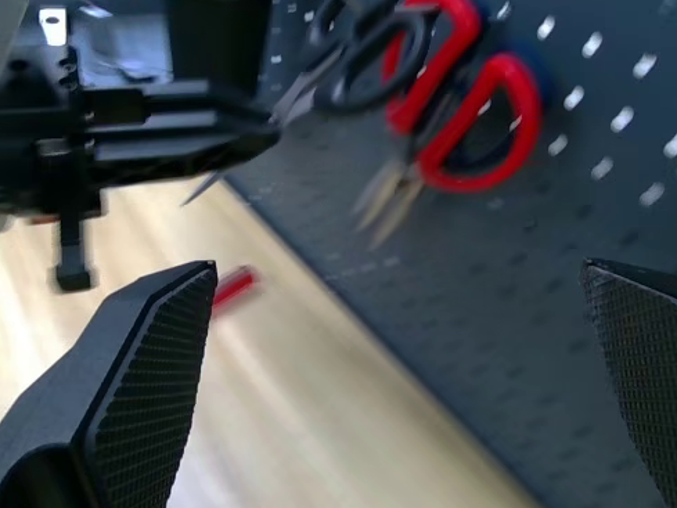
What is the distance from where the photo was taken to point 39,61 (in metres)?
0.182

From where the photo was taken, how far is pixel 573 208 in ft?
0.823

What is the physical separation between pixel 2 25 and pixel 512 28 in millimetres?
202

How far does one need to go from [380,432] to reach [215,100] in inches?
10.59

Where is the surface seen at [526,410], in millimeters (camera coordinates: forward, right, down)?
(337, 115, 95)

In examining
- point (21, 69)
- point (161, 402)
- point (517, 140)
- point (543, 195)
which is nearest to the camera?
point (161, 402)

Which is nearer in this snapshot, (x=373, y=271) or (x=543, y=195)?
(x=543, y=195)

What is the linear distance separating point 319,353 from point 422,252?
0.439ft

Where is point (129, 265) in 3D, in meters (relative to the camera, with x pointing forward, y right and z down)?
(0.513, -0.195, 0.010)

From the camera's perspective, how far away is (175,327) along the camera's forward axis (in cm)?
8.3

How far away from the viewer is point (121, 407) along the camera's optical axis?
2.59 inches

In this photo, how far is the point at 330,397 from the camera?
0.413 metres

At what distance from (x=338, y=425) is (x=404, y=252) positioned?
5.22 inches

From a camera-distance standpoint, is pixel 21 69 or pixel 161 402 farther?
pixel 21 69

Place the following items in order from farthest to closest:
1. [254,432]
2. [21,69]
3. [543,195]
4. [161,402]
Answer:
1. [254,432]
2. [543,195]
3. [21,69]
4. [161,402]

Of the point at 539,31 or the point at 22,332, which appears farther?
the point at 22,332

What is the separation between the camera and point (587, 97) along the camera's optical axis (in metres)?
0.225

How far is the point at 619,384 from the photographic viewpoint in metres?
0.093

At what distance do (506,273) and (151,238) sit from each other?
368 mm

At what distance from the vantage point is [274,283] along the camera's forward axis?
1.657 ft

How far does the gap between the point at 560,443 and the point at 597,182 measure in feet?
0.555

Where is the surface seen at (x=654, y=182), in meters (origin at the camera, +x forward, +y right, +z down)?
(0.215, 0.126, -0.029)

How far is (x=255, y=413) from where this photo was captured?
1.314 ft
